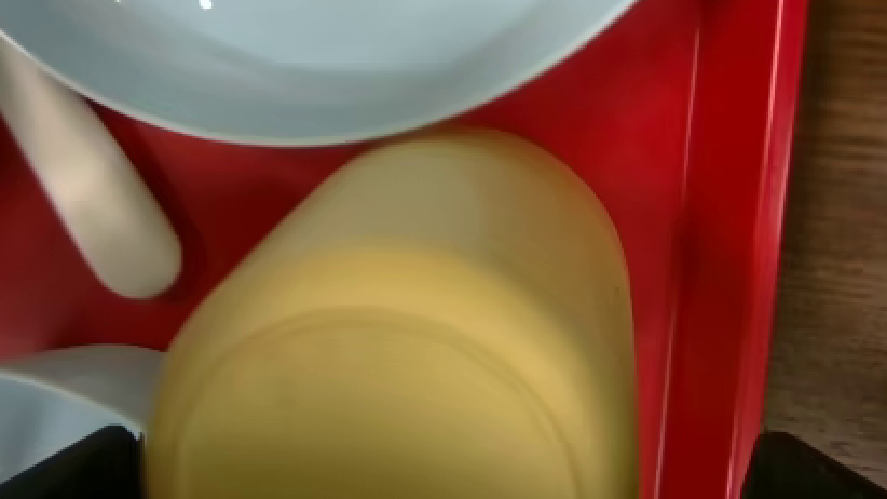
> Looking at the gripper, is the red tray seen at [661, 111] off to its left or its right?
right
> What is the depth gap between the gripper fingertips and the red tray, along the approach direction only in cm? Digits only.
7.0
> Operator here: in the gripper camera, should I jog up or down to aim at the red tray?
up
